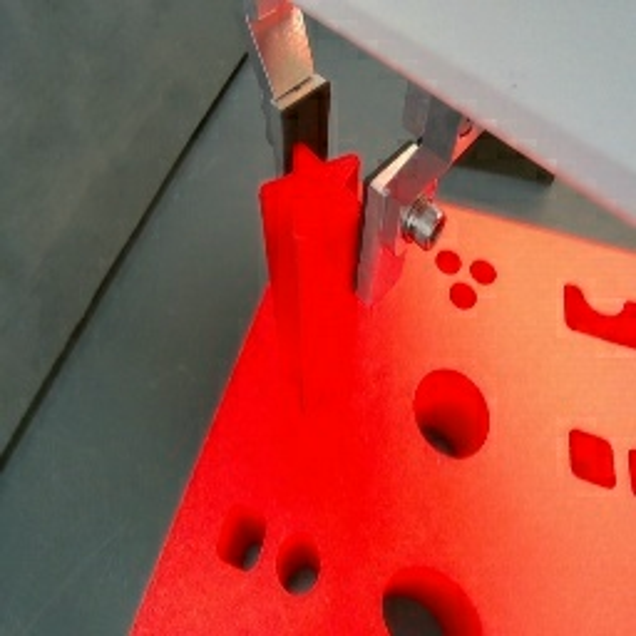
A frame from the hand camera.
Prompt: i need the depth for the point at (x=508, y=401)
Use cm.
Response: 18.7 cm.

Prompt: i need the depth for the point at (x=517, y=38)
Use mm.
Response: 62 mm.

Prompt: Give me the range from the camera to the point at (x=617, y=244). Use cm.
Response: 30.2 cm.

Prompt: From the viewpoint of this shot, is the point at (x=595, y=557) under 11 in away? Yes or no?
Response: Yes.

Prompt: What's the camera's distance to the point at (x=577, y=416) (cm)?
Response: 18.3 cm.

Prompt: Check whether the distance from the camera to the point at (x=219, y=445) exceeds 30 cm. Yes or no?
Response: No.

